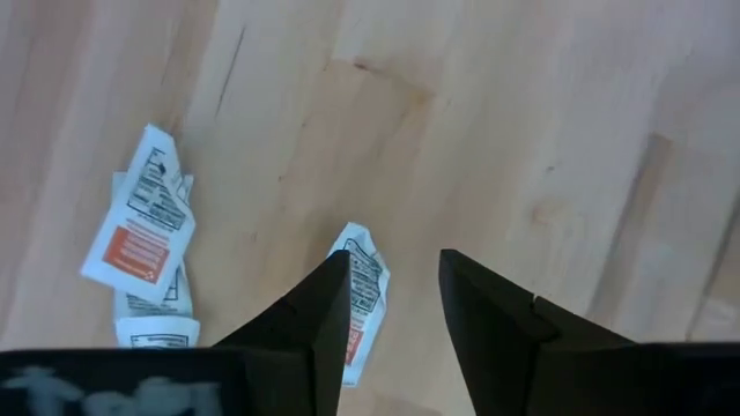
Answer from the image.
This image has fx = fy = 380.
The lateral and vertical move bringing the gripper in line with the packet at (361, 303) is 0.013 metres to the left and 0.032 metres down.
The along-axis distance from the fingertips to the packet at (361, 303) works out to 0.030 metres.
